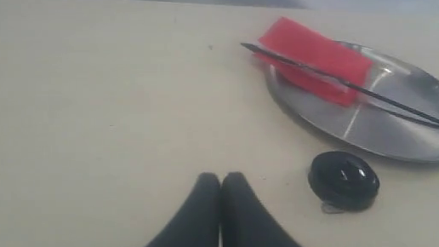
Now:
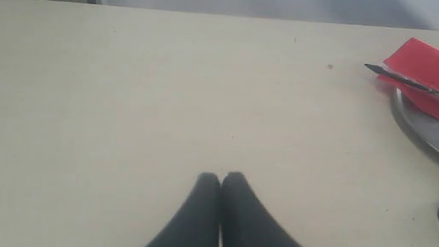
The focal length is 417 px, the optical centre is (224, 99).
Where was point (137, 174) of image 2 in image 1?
[0, 176]
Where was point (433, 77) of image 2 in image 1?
[301, 53]
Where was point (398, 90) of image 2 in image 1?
[272, 66]
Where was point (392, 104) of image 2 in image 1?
[267, 80]
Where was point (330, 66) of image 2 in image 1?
[210, 47]
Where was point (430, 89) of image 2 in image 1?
[299, 64]
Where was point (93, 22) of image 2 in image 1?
out of view
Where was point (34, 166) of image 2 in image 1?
out of view
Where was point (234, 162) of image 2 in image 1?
[113, 151]
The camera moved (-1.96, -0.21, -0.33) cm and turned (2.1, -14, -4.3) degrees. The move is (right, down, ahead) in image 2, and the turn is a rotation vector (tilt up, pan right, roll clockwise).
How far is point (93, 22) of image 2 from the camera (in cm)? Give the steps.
In image 1: out of view, so can't triangulate
Depth ≈ 61.9 cm
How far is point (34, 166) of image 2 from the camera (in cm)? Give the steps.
In image 1: out of view, so can't triangulate
Depth ≈ 36.5 cm
